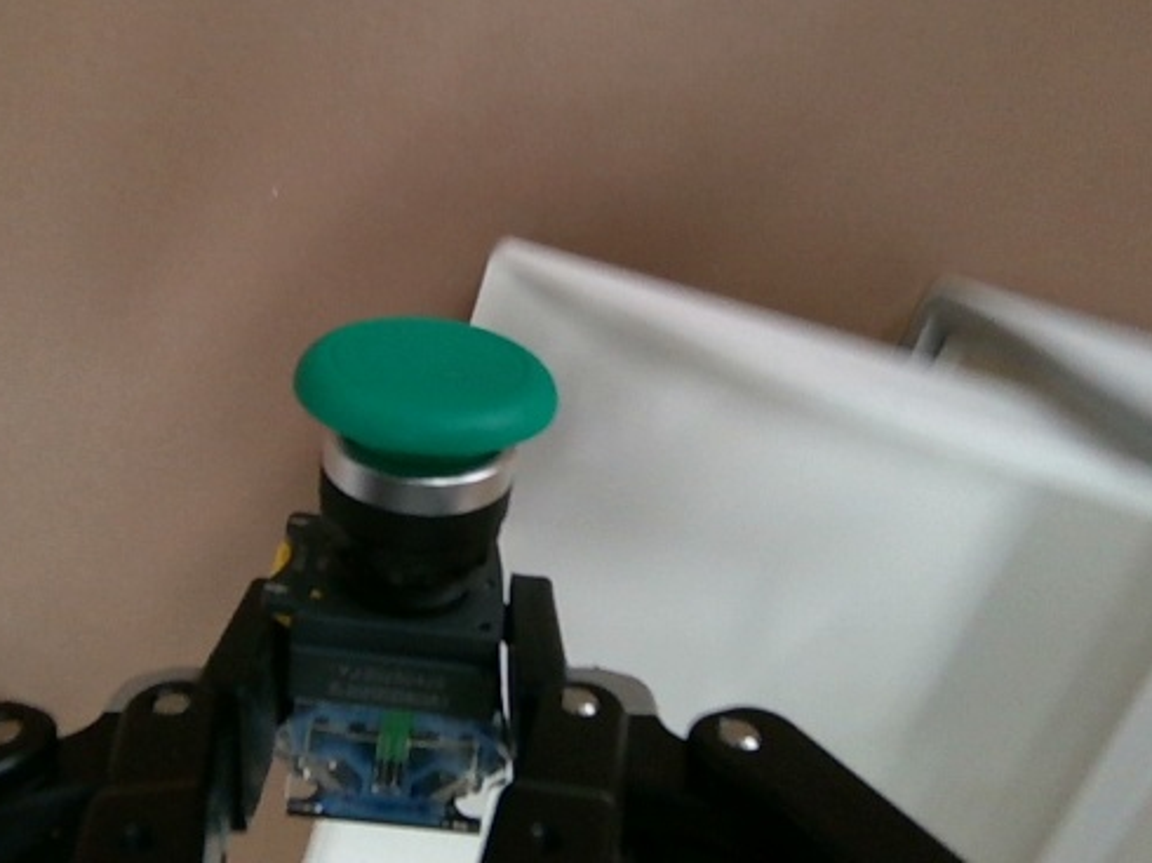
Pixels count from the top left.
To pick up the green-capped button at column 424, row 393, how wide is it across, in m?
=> It's about 0.04 metres across.
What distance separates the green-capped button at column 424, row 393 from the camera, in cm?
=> I'd estimate 13 centimetres.
